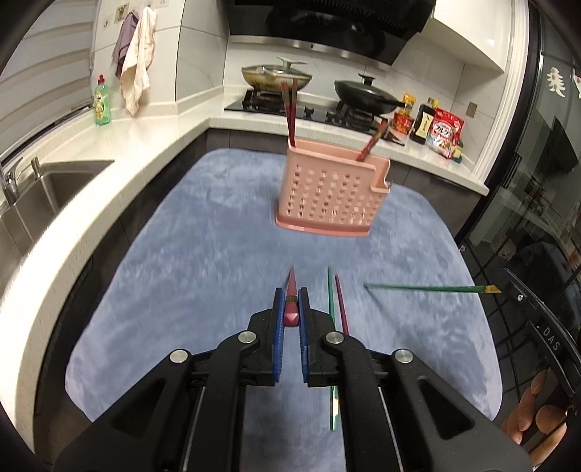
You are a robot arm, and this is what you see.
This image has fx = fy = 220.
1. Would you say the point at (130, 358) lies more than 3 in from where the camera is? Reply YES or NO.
YES
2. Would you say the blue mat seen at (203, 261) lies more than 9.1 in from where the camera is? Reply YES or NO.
YES
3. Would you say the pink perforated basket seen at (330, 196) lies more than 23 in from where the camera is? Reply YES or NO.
NO
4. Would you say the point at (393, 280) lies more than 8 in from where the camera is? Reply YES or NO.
YES
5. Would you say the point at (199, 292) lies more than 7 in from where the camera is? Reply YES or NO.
YES
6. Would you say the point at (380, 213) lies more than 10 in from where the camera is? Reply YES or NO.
YES
